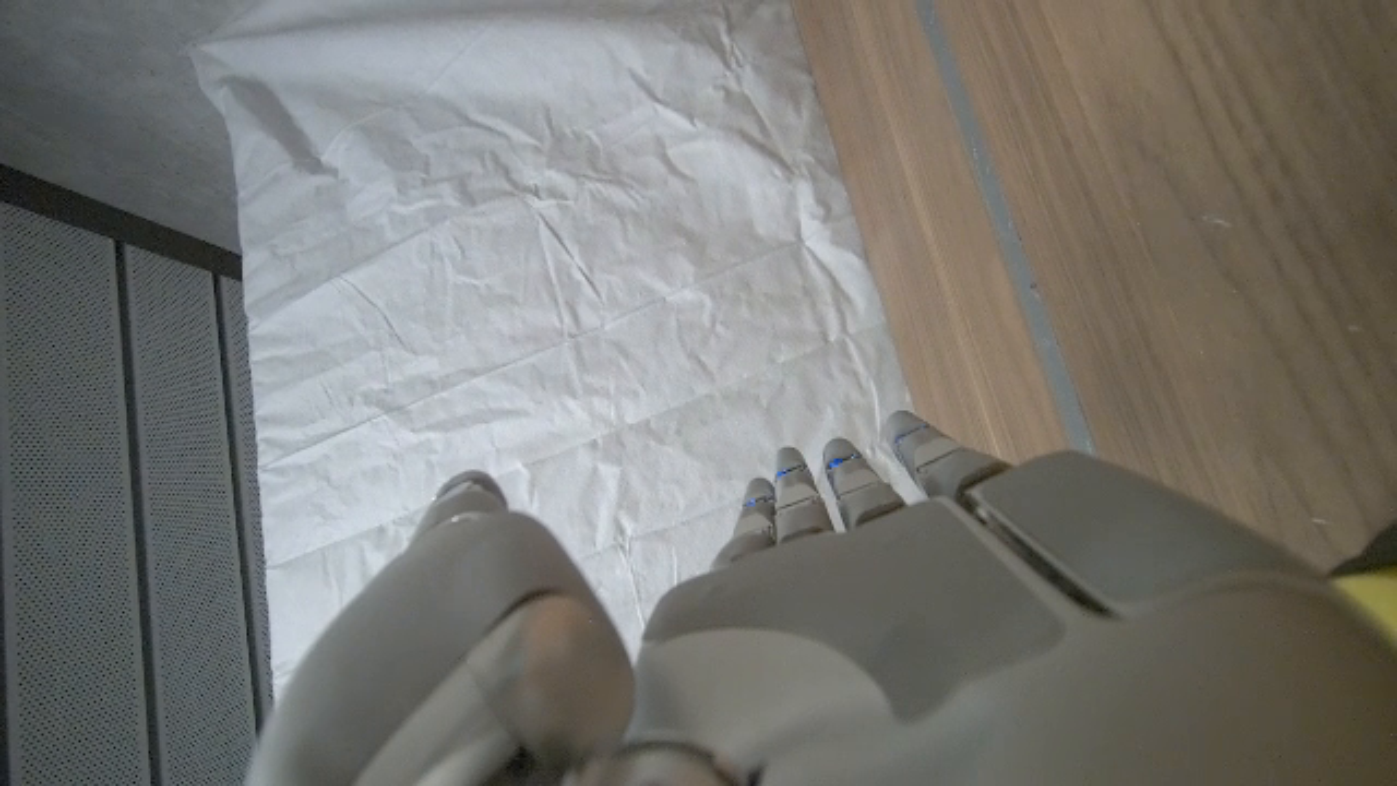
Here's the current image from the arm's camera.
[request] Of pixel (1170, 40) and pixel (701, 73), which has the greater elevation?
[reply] pixel (701, 73)
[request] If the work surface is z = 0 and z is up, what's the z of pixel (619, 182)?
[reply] 251 millimeters
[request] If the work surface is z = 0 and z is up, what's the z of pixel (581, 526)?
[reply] 382 millimeters
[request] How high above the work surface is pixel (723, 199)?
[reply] 134 millimeters
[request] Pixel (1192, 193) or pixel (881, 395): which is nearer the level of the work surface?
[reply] pixel (1192, 193)
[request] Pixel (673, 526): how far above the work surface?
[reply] 276 millimeters
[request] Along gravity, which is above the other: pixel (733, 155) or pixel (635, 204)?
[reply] pixel (635, 204)
